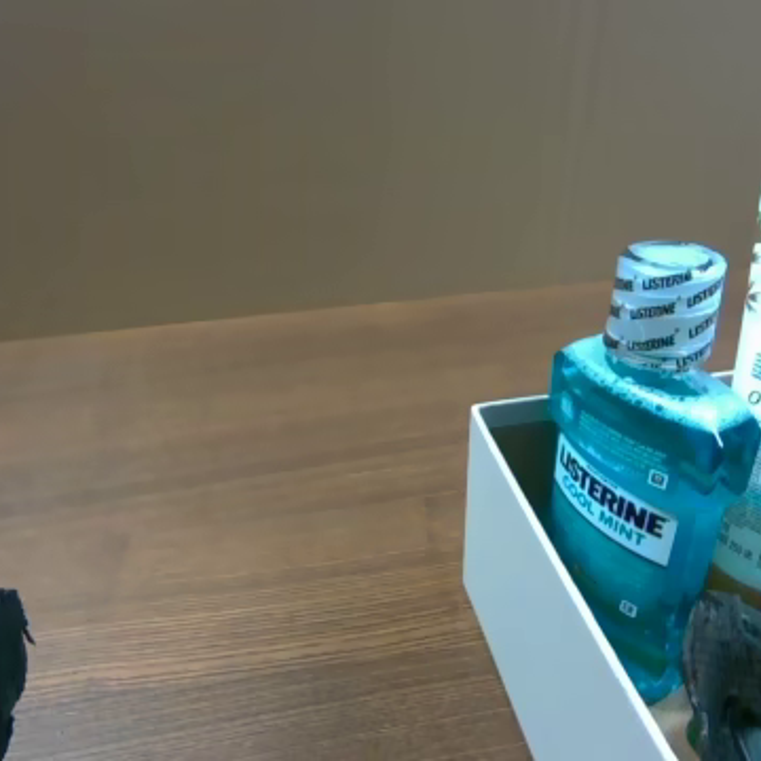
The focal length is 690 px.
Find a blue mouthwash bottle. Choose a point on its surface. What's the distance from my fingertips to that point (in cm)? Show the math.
Where the fingertips would meet: at (351, 625), depth ~ 9.5 cm
Blue mouthwash bottle: at (660, 432), depth ~ 21.5 cm
Ahead = object depth - fingertip depth = 21.5 - 9.5 = 12.0 cm
Right of the fingertips ~ 9.6 cm
Down from the fingertips ~ -1.8 cm
Distance = sqrt(ahead**2 + right**2 + down**2) = sqrt(12.0**2 + 9.6**2 + (-1.8)**2) = 15.5 cm
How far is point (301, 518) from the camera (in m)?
0.38
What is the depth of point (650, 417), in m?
0.22
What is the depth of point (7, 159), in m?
0.53
